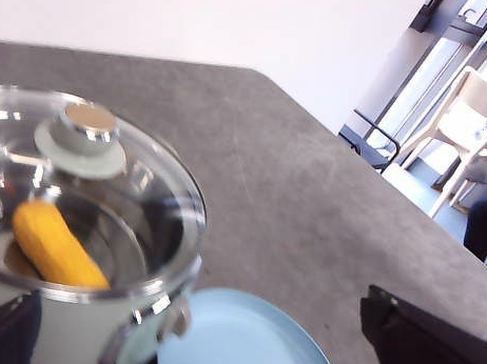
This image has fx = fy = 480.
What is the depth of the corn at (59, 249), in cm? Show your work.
True size ≈ 3.8 cm
Edge pixels: (36, 266), (75, 238)
Size in the image = √((75 − 36)² + (266 − 238)²) = 48 px
Depth = focal length × true size / size in the image = 480 × 3.8 / 48 = 38.0 cm
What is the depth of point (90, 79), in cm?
82.2
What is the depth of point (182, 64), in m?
1.052
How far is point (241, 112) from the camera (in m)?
0.987
